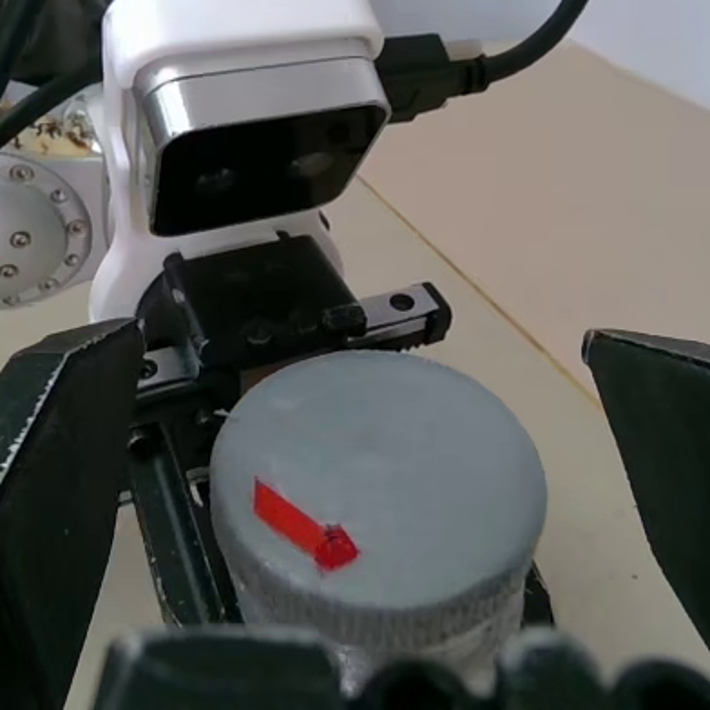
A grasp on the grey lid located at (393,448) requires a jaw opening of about 4.5 centimetres.
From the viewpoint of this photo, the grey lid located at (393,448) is 10.3 centimetres away.
